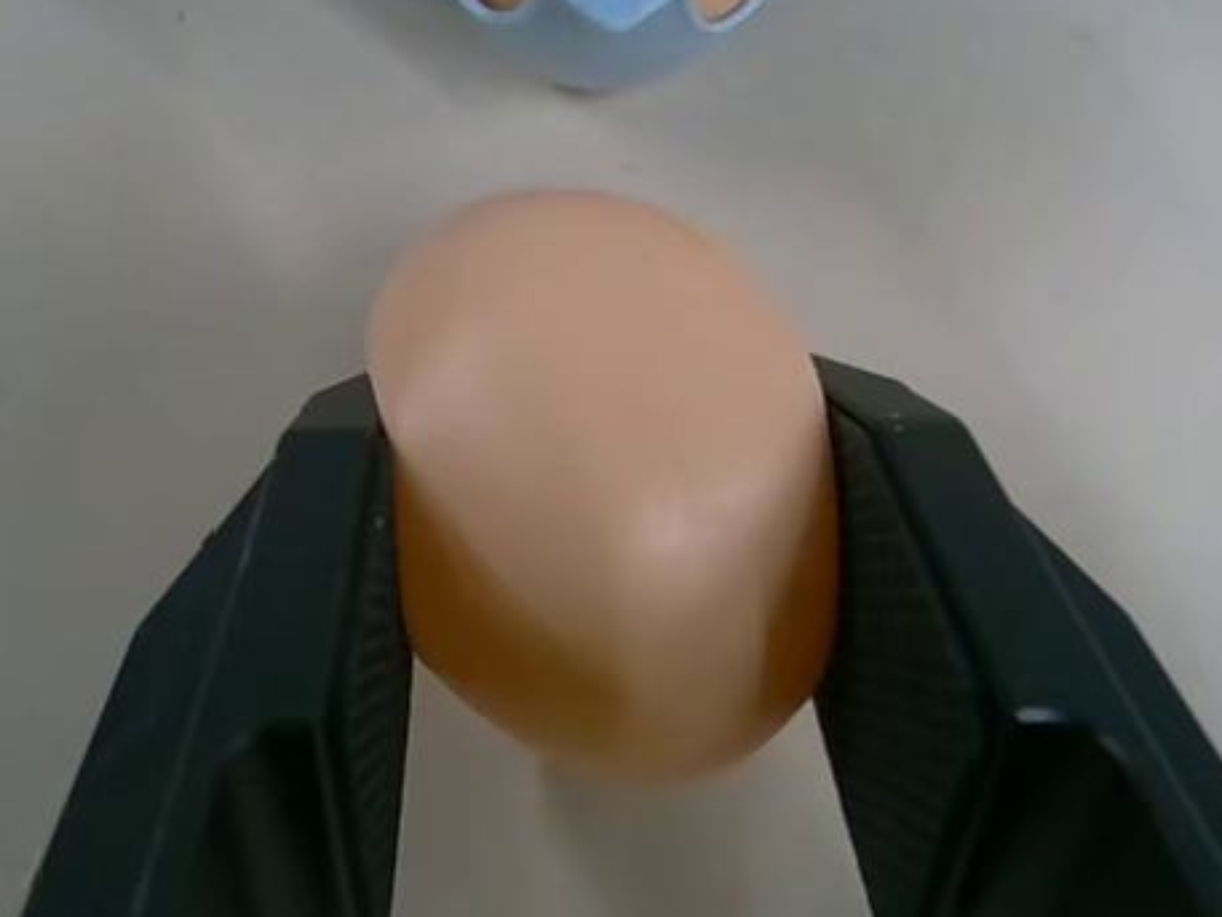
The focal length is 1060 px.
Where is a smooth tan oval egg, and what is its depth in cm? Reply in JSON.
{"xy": [600, 405], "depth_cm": 7.3}
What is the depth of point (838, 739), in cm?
7.7
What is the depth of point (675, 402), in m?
0.074
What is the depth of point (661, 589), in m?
0.070
